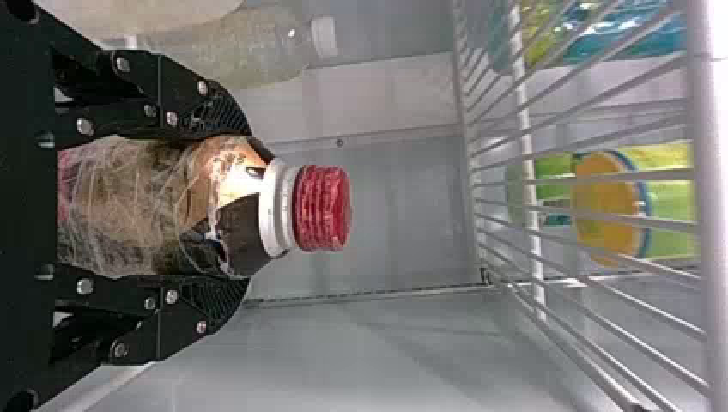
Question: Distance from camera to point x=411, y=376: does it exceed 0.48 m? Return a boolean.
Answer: false

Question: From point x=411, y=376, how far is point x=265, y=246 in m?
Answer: 0.136 m

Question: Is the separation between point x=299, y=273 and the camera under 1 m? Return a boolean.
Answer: true

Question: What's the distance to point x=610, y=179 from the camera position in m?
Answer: 0.156 m

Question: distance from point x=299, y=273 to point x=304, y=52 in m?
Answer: 0.267 m

